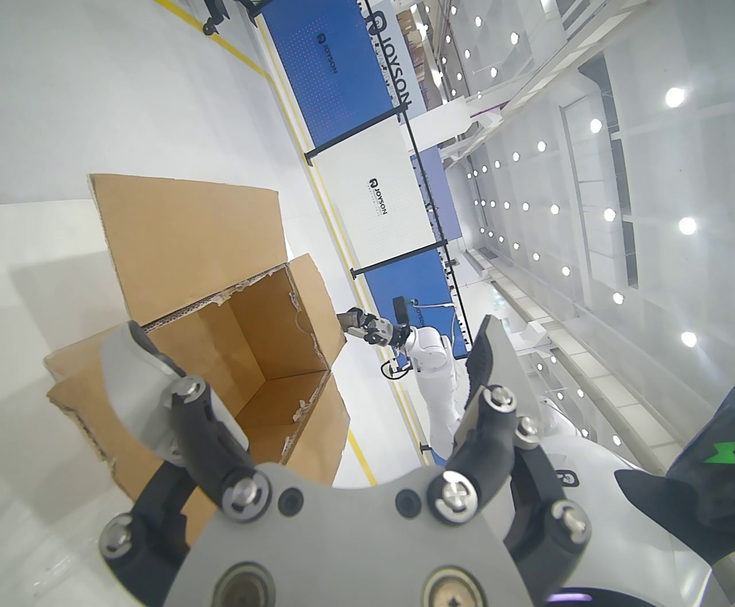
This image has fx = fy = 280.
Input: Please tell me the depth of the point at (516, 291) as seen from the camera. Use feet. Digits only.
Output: 23.8
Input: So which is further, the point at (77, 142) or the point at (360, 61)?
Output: point at (360, 61)
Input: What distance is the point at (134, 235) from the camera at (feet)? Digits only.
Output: 0.7
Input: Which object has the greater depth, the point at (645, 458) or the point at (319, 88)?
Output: point at (645, 458)
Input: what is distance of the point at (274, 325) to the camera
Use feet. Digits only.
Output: 1.7
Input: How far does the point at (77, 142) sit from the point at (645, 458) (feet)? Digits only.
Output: 23.6
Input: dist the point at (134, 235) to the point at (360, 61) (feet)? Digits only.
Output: 10.8
